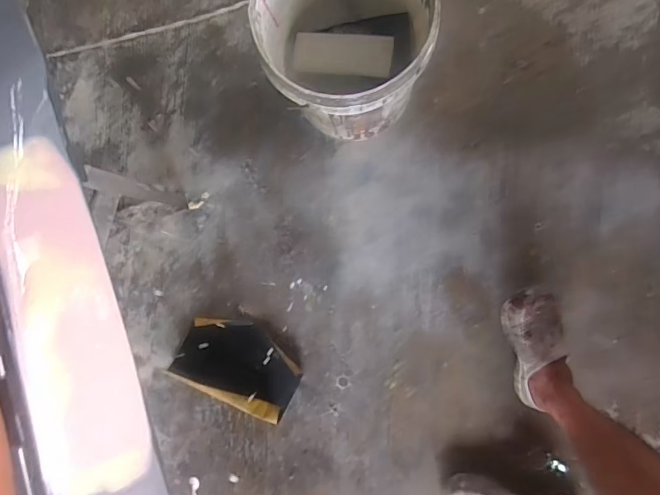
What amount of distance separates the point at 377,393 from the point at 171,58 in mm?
944

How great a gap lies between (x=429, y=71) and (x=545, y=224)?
0.427 m

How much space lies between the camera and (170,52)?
113.3cm

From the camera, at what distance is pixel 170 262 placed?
108.0 centimetres

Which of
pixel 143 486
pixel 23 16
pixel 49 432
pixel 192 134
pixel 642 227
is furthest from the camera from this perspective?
pixel 192 134

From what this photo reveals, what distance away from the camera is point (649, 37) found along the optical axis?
3.317ft

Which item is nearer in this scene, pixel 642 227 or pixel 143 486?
pixel 143 486

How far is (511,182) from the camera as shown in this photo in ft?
3.308

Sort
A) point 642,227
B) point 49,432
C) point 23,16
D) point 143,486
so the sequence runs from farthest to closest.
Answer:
point 642,227
point 23,16
point 143,486
point 49,432

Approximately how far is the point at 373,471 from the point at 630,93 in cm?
100.5

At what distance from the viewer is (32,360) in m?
0.244

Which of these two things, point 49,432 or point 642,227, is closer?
point 49,432

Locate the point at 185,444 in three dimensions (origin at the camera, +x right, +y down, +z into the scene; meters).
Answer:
(-0.336, 0.459, 1.059)

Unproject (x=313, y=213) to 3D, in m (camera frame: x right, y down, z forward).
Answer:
(-0.039, -0.080, 1.052)

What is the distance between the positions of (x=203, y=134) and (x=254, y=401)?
637 millimetres

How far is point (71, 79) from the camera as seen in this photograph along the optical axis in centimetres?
118.0

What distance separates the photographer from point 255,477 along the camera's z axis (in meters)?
1.036

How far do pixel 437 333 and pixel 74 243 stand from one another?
842mm

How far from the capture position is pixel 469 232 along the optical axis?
1007mm

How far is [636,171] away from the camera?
0.987 metres

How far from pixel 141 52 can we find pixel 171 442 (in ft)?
3.115

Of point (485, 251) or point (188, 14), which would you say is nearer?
point (485, 251)

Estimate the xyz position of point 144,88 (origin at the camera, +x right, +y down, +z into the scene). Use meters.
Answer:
(-0.461, -0.395, 1.130)
